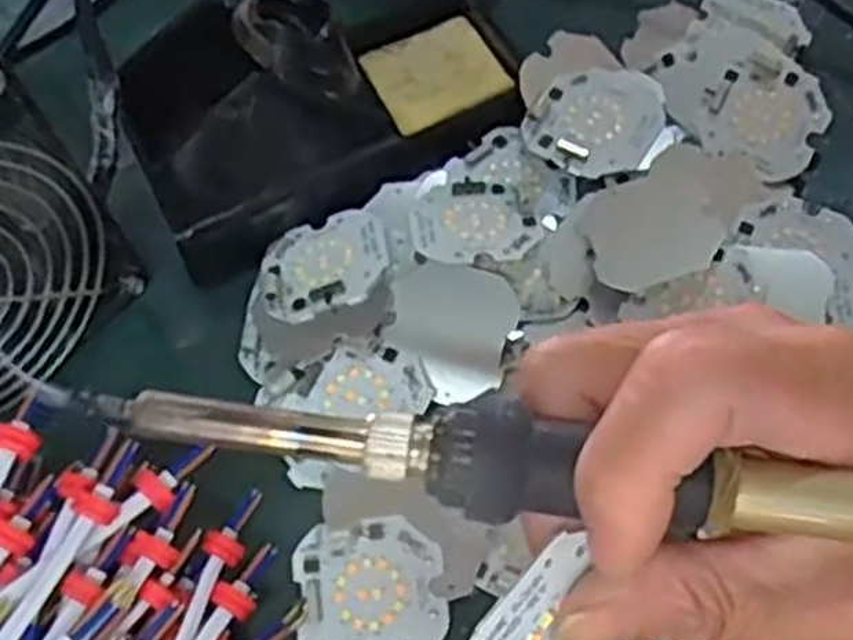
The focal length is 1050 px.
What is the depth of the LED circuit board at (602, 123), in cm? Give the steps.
Endpoints: (521, 125), (666, 125)
True span ≈ 5.5 cm
Span in pixels = 666 - 521 = 145 px
Depth = focal length × true span / span in pixels = 1050 × 5.5 / 145 = 39.8 cm
